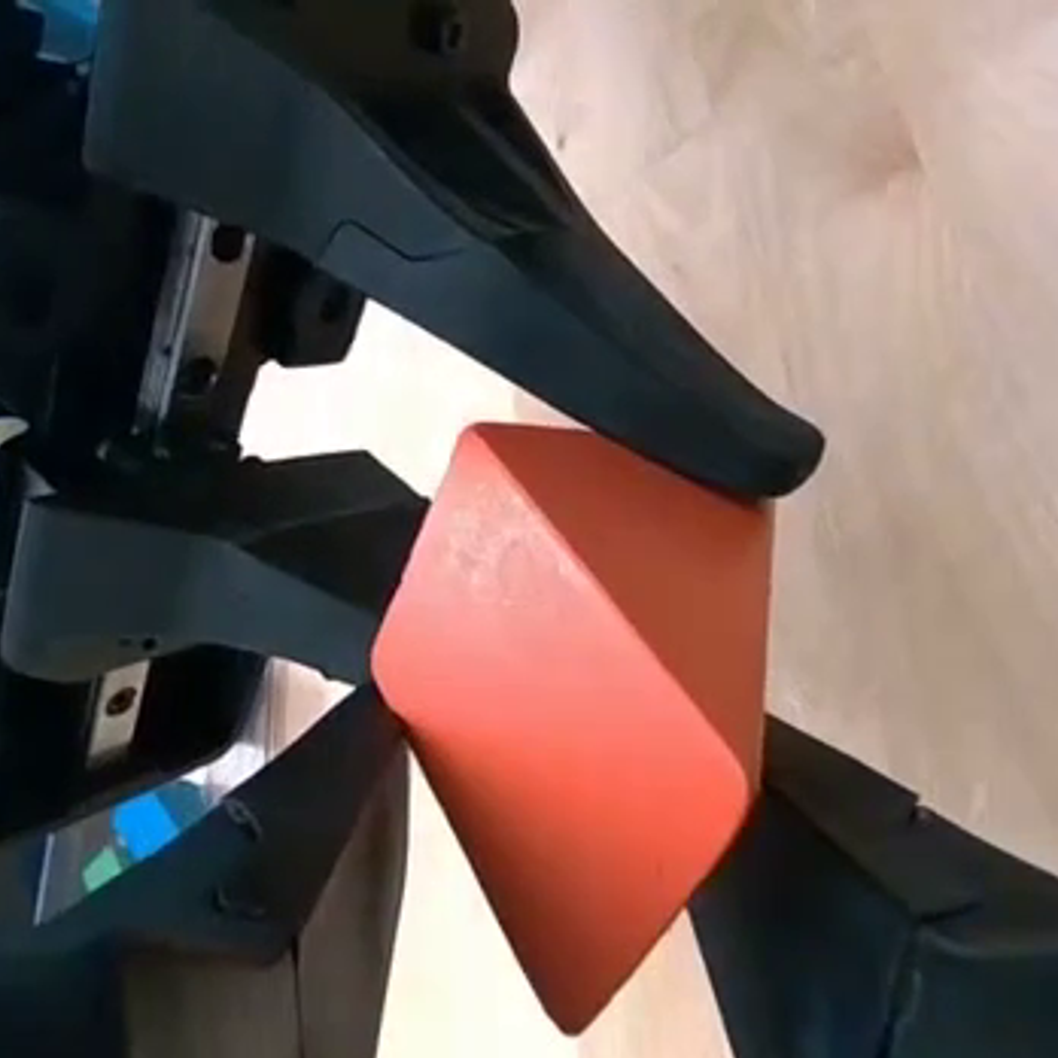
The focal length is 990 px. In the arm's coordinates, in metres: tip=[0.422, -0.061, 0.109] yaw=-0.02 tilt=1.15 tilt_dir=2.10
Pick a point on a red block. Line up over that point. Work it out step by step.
Red block: pixel (576, 633)
Spot straight below the gripper: (1009, 887)
Gap right in the picture ≈ 0.023 m, ignoring height (the point only appears left of the landing spot because of the viewpoint)
Gap up in the picture ≈ -0.005 m, ignoring height (the point only appears above the landing spot because of the viewpoint)
Picture right, in the arm's axes = (cos(yaw), sin(yaw)) = (cos(-0.02), sin(-0.02)) = (1.000, -0.020)
Picture up, in the arm's axes = (-sin(yaw), cos(yaw)) = (0.020, 1.000)
Move = gap right * picture right + gap up * picture up = 0.023 * (1.000, -0.020) + (-0.005) * (0.020, 1.000) = (0.023, -0.005) m
Target = tip + move = (0.422, -0.061) + (0.023, -0.005) = (0.445, -0.066) m
Distance to move = sqrt(0.023^2 + (-0.005)^2) = 0.024 m
Lined up already (within 0.02 m)? 0.024 >= 0.02, so no
